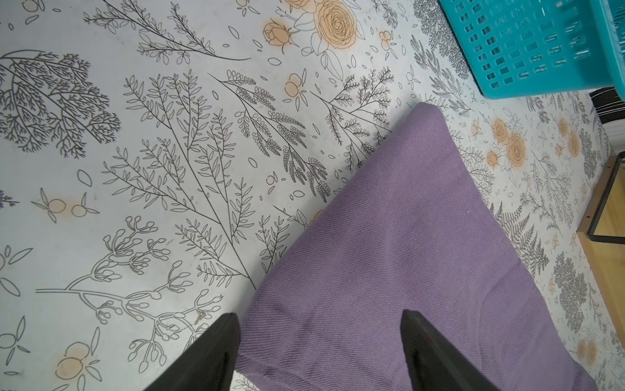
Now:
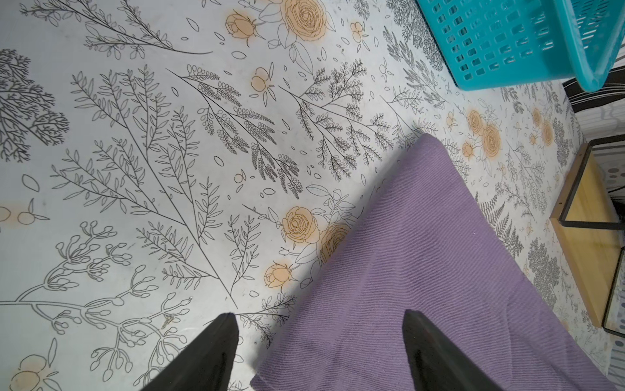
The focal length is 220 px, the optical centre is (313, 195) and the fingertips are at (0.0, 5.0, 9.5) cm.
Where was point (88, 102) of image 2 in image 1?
[138, 104]
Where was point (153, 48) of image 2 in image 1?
[197, 54]
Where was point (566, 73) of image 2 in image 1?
[602, 82]
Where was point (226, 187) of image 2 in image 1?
[258, 188]
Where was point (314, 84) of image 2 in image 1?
[344, 91]
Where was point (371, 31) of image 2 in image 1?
[399, 39]
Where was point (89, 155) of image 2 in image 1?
[136, 153]
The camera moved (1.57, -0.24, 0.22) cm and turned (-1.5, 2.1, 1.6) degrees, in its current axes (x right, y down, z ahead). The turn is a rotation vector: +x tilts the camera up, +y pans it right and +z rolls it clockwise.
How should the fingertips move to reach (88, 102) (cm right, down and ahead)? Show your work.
In image 1: (138, 104)
Lens distortion: small
Without the rotation = (138, 104) rotated by (1.5, -2.1, -1.6) degrees = (120, 99)
Shift in x = 120 − 88 = 32 px
Pixels from centre = 120 − 313 = -193 px
Depth = (focal length × move right − pixels from centre × move ahead) / shift = (220 × 1.57 − (-193) × 0.22) / 32 = (345.4 − (-42.46)) / 32 = 387.86 / 32 = 12.1 cm
Right of the camera ≈ -12.5 cm
Down from the camera ≈ -4.8 cm
Offset = (right, down, depth) − fingertips = (-12.5, -4.8, 12.1) − (0.0, 5.0, 9.5) = (-12.5, -9.8, 2.6) cm
Would closing now pinch that exact spot? no
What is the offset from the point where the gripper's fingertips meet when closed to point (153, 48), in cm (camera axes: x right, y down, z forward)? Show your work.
In image 1: (197, 54)
Lens distortion: small
Without the rotation = (197, 54) rotated by (1.5, -2.1, -1.6) degrees = (180, 46)
Shift in x = 180 − 153 = 27 px
Pixels from centre = 180 − 313 = -133 px
Depth = (focal length × move right − pixels from centre × move ahead) / shift = (220 × 1.57 − (-133) × 0.22) / 27 = (345.4 − (-29.26)) / 27 = 374.66 / 27 = 13.9 cm
Right of the camera ≈ -10.2 cm
Down from the camera ≈ -8.7 cm
Offset = (right, down, depth) − fingertips = (-10.2, -8.7, 13.9) − (0.0, 5.0, 9.5) = (-10.2, -13.7, 4.4) cm
Would closing now pinch that exact spot? no
